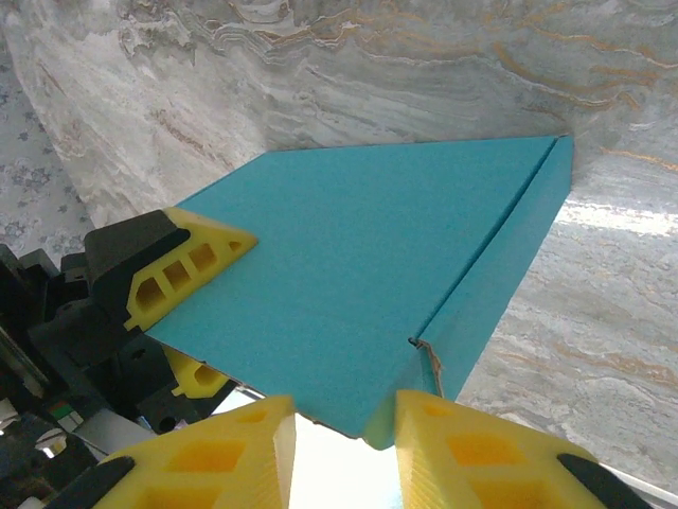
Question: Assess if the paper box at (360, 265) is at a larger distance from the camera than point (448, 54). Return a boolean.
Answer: false

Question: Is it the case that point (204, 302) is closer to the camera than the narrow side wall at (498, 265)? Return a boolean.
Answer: false

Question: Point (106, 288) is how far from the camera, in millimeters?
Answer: approx. 134mm

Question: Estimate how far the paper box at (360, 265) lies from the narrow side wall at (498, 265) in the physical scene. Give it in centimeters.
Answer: approx. 4.3cm

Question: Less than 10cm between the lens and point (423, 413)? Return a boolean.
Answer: true

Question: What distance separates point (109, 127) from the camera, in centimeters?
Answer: approx. 43.9cm

